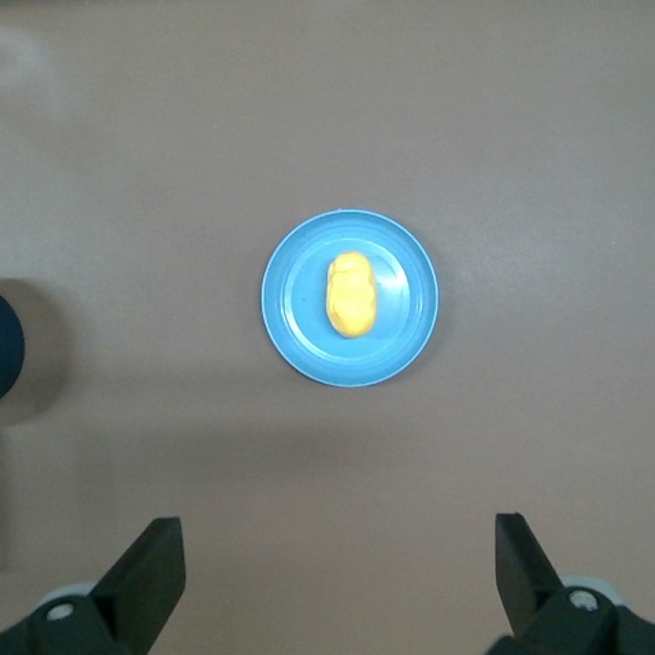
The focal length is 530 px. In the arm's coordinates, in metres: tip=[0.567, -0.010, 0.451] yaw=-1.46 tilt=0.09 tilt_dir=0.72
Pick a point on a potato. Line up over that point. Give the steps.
Potato: pixel (348, 293)
Going straight down, the gripper lands at: (382, 368)
Gap right in the picture ≈ -0.033 m
Gap up in the picture ≈ 0.083 m
Picture right, in the arm's axes = (cos(yaw), sin(yaw)) = (cos(-1.46), sin(-1.46)) = (0.111, -0.994)
Picture up, in the arm's axes = (-sin(yaw), cos(yaw)) = (0.994, 0.111)
Move = gap right · picture right + gap up · picture up = -0.033 · (0.111, -0.994) + 0.083 · (0.994, 0.111) = (0.079, 0.042) m
New position = tip + move = (0.567, -0.010) + (0.079, 0.042) = (0.646, 0.032) m
Length of the move = √(0.079² + 0.042²) = 0.089 m
Lined up before the move (within 0.02 m)? 0.089 ≥ 0.02, so no
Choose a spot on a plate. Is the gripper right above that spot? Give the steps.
Plate: pixel (406, 326)
Going straight down, the gripper lands at: (382, 368)
Gap right in the picture ≈ 0.027 m
Gap up in the picture ≈ 0.047 m
Picture right, in the arm's axes = (cos(yaw), sin(yaw)) = (cos(-1.46), sin(-1.46)) = (0.111, -0.994)
Picture up, in the arm's axes = (-sin(yaw), cos(yaw)) = (0.994, 0.111)
Move = gap right · picture right + gap up · picture up = 0.027 · (0.111, -0.994) + 0.047 · (0.994, 0.111) = (0.050, -0.022) m
New position = tip + move = (0.567, -0.010) + (0.050, -0.022) = (0.617, -0.032) m
Length of the move = √(0.050² + (-0.022)²) = 0.055 m
Lined up (within 0.02 m)? 0.055 ≥ 0.02, so no
